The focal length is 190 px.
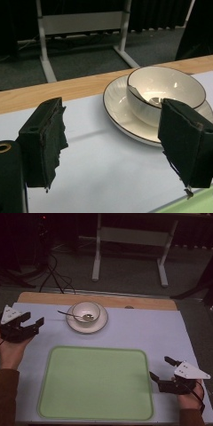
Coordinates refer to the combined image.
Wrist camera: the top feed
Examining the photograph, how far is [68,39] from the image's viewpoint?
2.081 meters

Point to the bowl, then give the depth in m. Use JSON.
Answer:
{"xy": [167, 89], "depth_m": 0.335}

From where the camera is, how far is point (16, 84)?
1414mm

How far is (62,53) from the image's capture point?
1.819m

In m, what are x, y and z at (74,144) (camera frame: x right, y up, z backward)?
(-0.047, -0.056, -0.282)

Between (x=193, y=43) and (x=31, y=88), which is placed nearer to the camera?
(x=31, y=88)

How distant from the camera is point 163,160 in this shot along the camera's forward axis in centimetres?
27.7

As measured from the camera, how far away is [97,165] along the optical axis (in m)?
0.259

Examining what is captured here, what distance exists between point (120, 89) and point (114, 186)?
183mm

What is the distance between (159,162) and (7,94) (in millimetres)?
317

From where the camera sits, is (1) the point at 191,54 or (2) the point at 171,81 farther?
(1) the point at 191,54

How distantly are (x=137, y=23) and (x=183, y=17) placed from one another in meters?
0.659

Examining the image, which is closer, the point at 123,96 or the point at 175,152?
the point at 175,152

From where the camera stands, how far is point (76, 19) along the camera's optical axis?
1.591 meters

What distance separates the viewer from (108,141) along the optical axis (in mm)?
293

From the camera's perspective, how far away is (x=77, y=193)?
0.228m

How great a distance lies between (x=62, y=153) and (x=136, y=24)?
231.3cm

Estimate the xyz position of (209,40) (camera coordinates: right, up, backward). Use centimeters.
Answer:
(70.2, 45.2, -135.3)
